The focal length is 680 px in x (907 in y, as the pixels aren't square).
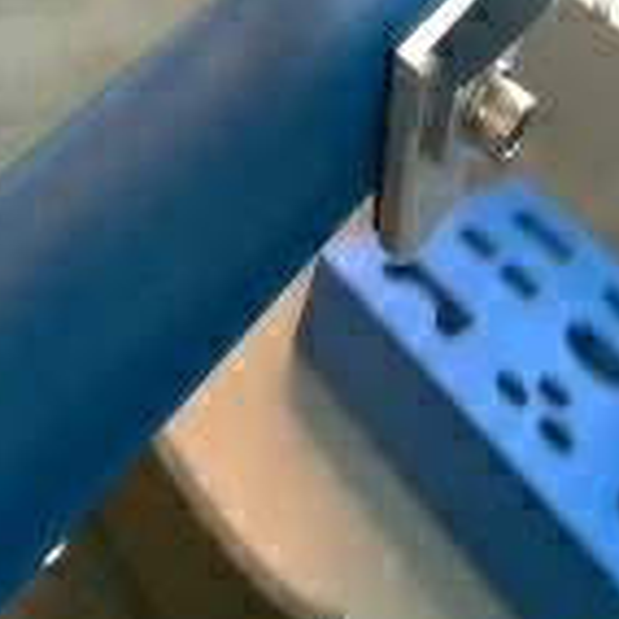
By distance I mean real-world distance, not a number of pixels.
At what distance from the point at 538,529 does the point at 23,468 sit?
0.845ft

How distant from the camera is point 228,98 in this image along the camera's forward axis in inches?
4.43

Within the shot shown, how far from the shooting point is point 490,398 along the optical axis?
1.093 feet

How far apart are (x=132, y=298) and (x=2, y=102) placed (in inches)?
12.80

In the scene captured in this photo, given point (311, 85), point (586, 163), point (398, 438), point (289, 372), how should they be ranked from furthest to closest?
1. point (586, 163)
2. point (289, 372)
3. point (398, 438)
4. point (311, 85)

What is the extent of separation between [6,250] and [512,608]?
28.5cm

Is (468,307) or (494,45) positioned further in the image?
(468,307)

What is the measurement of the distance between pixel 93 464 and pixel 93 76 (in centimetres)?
35.6

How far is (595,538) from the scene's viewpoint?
29.5 centimetres

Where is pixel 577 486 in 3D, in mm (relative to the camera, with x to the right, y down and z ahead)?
(122, 60, 312)

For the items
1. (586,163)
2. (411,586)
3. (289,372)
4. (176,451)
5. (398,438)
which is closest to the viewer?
(176,451)

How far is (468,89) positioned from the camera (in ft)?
0.396

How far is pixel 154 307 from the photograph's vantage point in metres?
0.106

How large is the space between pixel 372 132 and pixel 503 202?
15.00 inches

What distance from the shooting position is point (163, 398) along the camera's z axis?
0.113 m

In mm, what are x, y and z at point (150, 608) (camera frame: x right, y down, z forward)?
(-59, 83, 254)

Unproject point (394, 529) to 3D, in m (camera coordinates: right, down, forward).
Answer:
(0.041, 0.079, 0.332)

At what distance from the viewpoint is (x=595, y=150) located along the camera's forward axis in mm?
543

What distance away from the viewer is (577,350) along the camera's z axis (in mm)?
415

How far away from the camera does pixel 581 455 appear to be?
0.329m

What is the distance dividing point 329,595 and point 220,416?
0.086 meters

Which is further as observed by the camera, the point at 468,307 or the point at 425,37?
the point at 468,307

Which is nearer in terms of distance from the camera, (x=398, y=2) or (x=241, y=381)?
(x=398, y=2)
